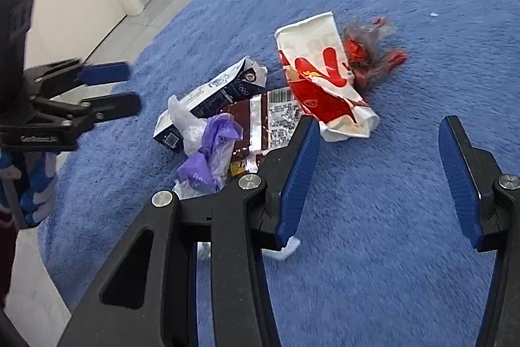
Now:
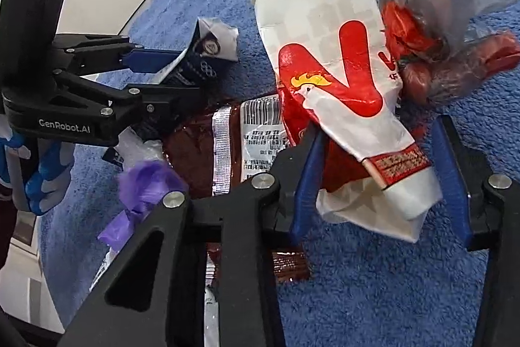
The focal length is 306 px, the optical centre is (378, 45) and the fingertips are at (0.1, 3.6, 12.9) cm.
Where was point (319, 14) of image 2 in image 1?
[312, 44]
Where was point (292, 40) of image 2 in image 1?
[300, 56]
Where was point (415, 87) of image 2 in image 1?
[360, 78]
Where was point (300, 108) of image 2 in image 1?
[306, 92]
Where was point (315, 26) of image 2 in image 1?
[310, 50]
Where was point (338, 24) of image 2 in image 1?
[322, 49]
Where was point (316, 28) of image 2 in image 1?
[311, 50]
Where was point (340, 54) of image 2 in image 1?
[323, 63]
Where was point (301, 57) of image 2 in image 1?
[305, 64]
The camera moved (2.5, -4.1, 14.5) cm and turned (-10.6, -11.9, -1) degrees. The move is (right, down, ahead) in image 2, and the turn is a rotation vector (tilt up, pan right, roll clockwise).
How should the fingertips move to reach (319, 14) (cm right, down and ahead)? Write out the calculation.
Same point in image 1: (312, 44)
Lens distortion: small
With the camera's turn undone = (312, 44) rotated by (10.6, 11.9, 1) degrees = (377, -13)
Shift in x = 377 - 319 = 58 px
Pixels from centre = 377 - 378 = -1 px
Depth = (focal length * move right - pixels from centre * move ahead) / shift = (306 * 2.5 - (-1) * 14.5) / 58 = (765 - (-14.5)) / 58 = 779.5 / 58 = 13.4 cm
Right of the camera = (x - centre x) * depth / focal length = (319 - 378) * 13.4 / 306 = -2.6 cm
Down from the camera = (y - centre y) * depth / focal length = (14 - 45) * 13.4 / 306 = -1.4 cm
Offset = (right, down, depth) - fingertips = (-2.6, -1.4, 13.4) - (0.1, 3.6, 12.9) = (-2.7, -5.0, 0.5) cm
Between the fingers? no
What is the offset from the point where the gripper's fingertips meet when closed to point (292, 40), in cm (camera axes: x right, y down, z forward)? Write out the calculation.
Same point in image 1: (300, 56)
Lens distortion: small
With the camera's turn undone = (300, 56) rotated by (10.6, 11.9, 1) degrees = (365, -1)
Shift in x = 365 - 292 = 73 px
Pixels from centre = 365 - 378 = -13 px
Depth = (focal length * move right - pixels from centre * move ahead) / shift = (306 * 2.5 - (-13) * 14.5) / 73 = (765 - (-188.5)) / 73 = 953.5 / 73 = 13.1 cm
Right of the camera = (x - centre x) * depth / focal length = (292 - 378) * 13.1 / 306 = -3.7 cm
Down from the camera = (y - centre y) * depth / focal length = (40 - 45) * 13.1 / 306 = -0.2 cm
Offset = (right, down, depth) - fingertips = (-3.7, -0.2, 13.1) - (0.1, 3.6, 12.9) = (-3.8, -3.8, 0.2) cm
Between the fingers? no
